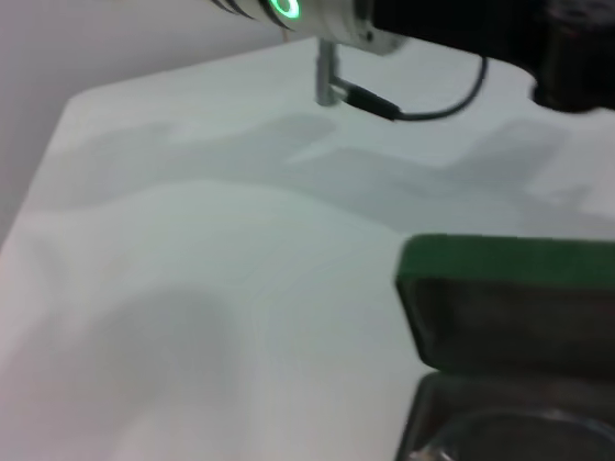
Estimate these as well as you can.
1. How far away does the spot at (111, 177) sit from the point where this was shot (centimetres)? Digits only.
47.9
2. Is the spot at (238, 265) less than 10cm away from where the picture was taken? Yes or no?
No
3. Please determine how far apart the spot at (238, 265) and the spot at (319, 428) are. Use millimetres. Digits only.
125
